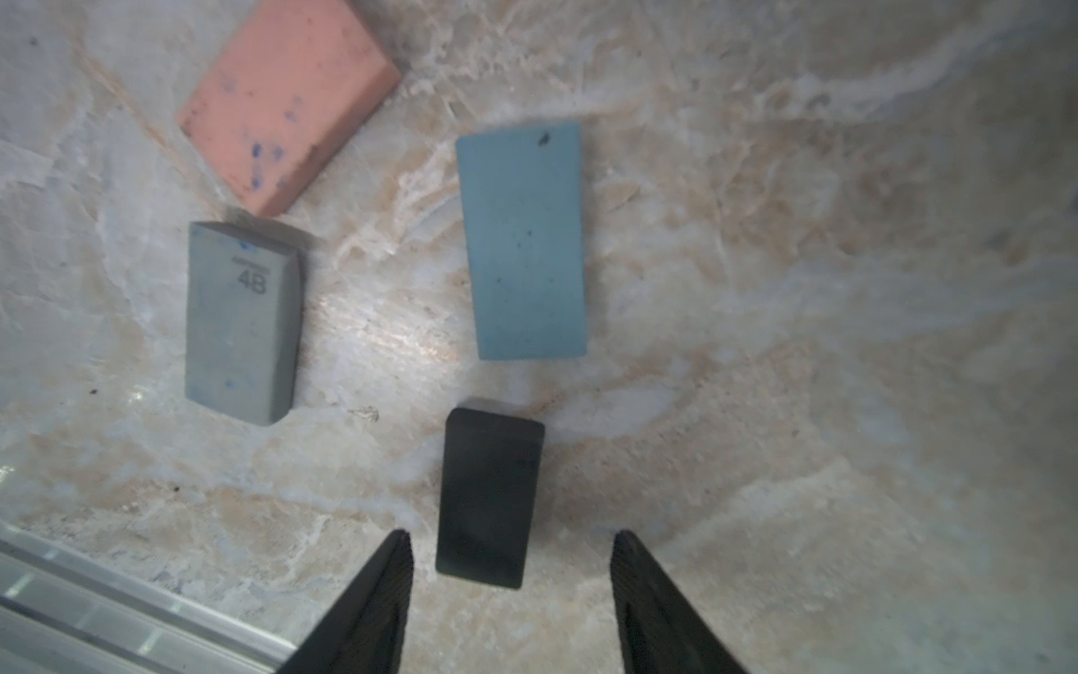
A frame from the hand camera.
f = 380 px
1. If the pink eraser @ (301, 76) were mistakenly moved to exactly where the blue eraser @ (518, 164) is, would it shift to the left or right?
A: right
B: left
A
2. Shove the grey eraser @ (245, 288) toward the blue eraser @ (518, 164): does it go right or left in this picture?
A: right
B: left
A
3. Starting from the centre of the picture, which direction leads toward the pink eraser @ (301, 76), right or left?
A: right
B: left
B
